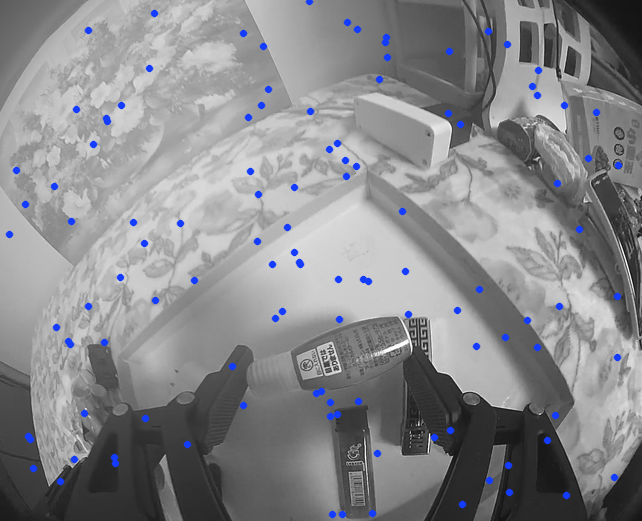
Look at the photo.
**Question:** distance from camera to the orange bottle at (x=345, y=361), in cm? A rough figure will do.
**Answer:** About 10 cm.

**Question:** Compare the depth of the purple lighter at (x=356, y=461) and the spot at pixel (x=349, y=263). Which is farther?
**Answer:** The spot at pixel (x=349, y=263).

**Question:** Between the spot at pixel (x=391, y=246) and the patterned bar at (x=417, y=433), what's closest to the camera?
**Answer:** The patterned bar at (x=417, y=433).

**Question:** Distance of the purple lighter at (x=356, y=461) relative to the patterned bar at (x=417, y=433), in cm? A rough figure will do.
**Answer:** About 4 cm.

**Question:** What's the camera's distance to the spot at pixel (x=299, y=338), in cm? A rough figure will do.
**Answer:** About 17 cm.

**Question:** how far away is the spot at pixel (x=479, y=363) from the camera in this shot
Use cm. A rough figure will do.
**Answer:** About 13 cm.

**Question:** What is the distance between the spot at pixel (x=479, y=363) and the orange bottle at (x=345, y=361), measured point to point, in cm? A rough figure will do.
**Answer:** About 10 cm.

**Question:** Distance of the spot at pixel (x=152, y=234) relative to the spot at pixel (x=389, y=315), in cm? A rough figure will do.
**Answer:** About 31 cm.

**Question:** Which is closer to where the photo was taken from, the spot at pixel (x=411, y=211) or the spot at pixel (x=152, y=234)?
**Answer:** The spot at pixel (x=411, y=211).

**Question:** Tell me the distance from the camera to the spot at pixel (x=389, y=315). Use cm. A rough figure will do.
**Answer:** About 16 cm.

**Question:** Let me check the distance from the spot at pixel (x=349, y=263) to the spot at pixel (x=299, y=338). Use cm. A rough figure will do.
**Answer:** About 7 cm.

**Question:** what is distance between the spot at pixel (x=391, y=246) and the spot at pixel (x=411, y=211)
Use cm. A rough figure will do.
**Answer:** About 3 cm.

